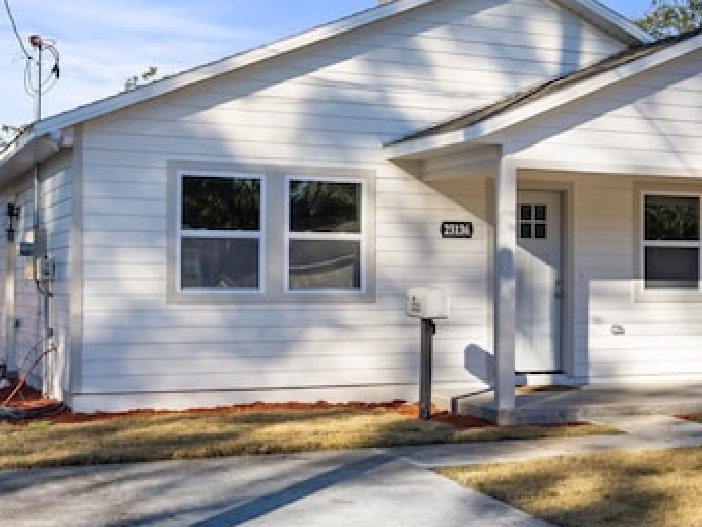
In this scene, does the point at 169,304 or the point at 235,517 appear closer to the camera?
the point at 235,517

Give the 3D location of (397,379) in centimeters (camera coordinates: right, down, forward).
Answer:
(51, 125, 1192)

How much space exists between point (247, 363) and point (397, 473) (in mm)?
3718

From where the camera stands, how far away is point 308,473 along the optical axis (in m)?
7.94

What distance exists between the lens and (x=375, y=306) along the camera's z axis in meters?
11.8

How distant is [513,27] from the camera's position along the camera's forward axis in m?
12.6

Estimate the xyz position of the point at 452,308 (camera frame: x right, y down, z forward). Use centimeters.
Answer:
(112, 49, 1215)

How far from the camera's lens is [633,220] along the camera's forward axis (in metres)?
12.6

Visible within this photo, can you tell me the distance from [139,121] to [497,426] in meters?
4.56

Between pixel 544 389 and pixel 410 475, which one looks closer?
pixel 410 475

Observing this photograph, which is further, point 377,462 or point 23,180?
point 23,180

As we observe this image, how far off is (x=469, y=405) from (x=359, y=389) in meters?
1.55

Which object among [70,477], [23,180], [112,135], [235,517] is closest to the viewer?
[235,517]

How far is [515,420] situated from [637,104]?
3.28 meters

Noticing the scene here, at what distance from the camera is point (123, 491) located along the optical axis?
7350mm

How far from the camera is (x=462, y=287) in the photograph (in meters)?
12.2

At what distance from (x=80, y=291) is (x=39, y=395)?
255cm

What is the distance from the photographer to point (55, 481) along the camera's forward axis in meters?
7.70

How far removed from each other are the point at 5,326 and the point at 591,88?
9832 mm

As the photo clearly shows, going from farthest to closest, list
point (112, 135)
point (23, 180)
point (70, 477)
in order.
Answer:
point (23, 180), point (112, 135), point (70, 477)

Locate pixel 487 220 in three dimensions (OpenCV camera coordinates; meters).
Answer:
(1.52, -0.48, 12.28)

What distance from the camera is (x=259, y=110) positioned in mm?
11434

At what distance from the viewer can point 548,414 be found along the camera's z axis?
33.6ft
